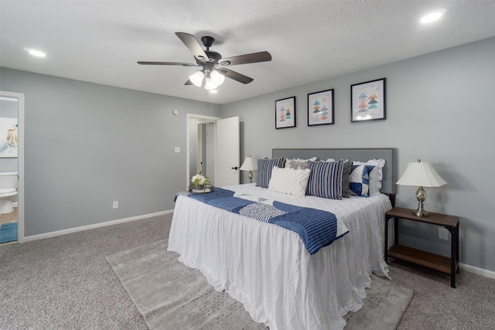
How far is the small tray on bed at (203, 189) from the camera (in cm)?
281.4
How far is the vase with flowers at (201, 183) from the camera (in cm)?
280.5
